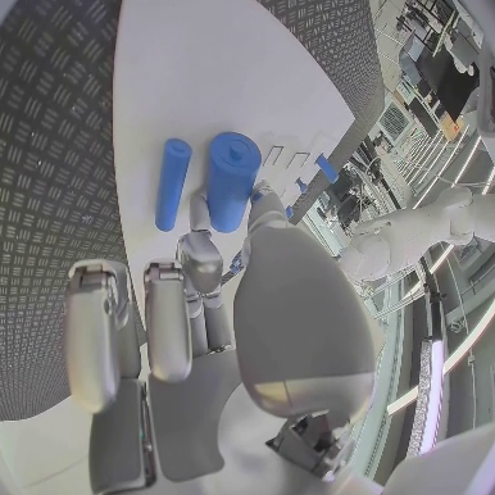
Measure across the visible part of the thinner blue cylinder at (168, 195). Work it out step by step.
Real size ≈ 4.6 cm
Edge pixels: (162, 229), (179, 140)
Size in the image = √((179 − 162)² + (229 − 140)²) = 91 px
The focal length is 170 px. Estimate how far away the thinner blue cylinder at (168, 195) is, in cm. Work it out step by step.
Distance from the camera = focal length × real size ÷ size in the image = 170 × 4.6 ÷ 91 = 8.6 cm
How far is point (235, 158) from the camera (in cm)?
10.0
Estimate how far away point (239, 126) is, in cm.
10.8
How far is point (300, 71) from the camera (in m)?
0.099
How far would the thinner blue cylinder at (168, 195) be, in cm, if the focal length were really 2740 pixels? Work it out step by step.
Distance from the camera = focal length × real size ÷ size in the image = 2740 × 4.6 ÷ 91 = 138.5 cm
